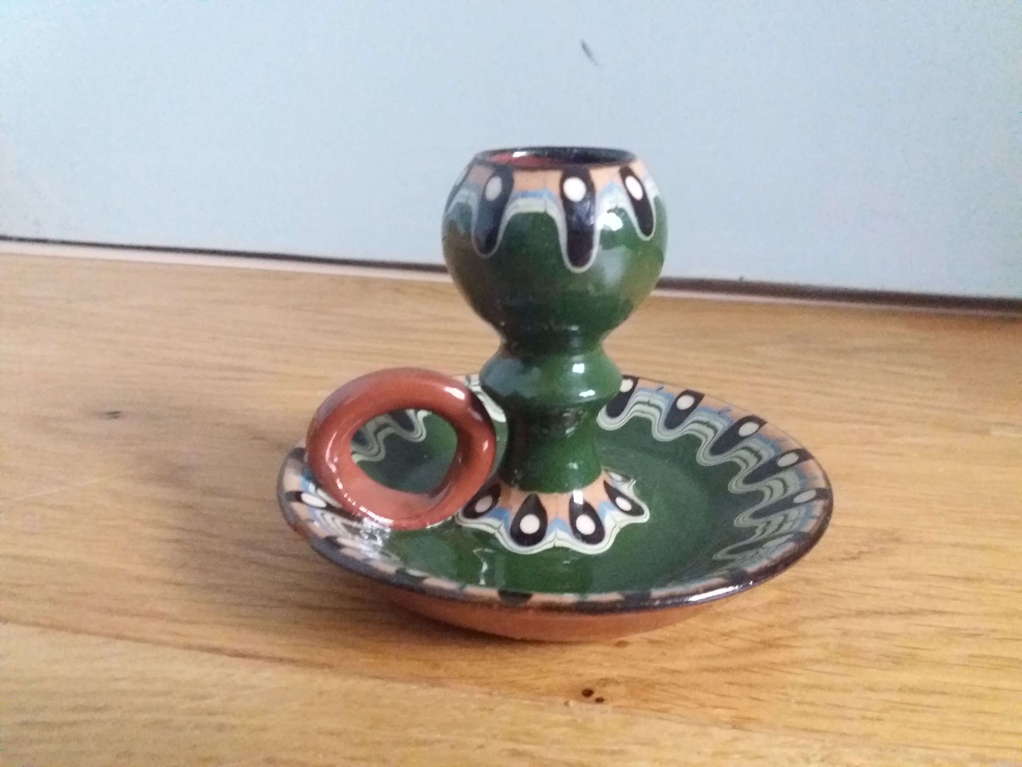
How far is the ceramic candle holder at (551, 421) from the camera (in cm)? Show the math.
Edges: (278, 481), (830, 481)
Real size ≈ 11.7 cm
Size in the image = 830 - 278 = 552 px
Focal length ≈ 830 px
Depth = focal length * real size / size in the image = 830 * 11.7 / 552 = 17.6 cm
